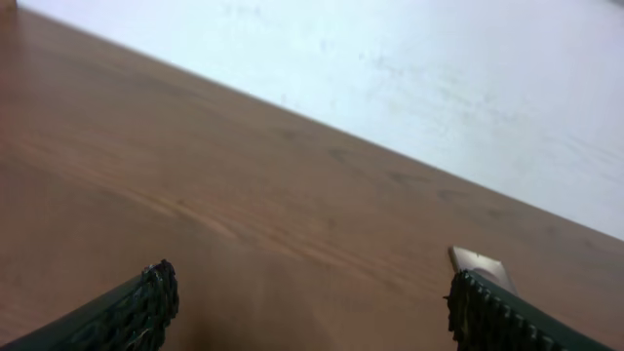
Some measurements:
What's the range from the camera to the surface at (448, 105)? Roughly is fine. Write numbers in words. Five hundred sixty-nine millimetres
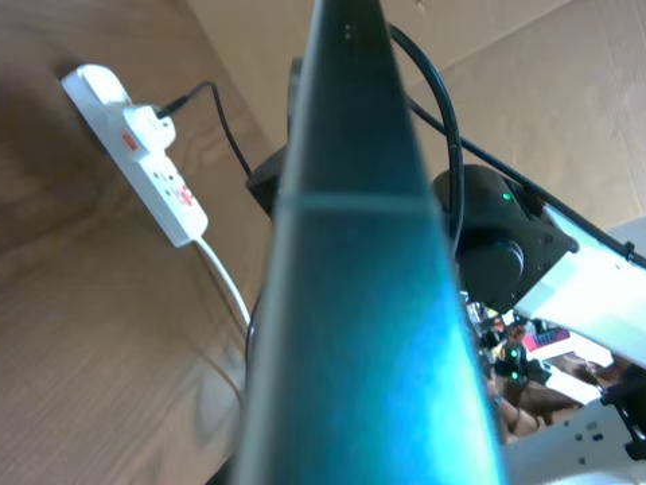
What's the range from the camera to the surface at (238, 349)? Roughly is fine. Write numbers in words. Five hundred twenty-eight millimetres
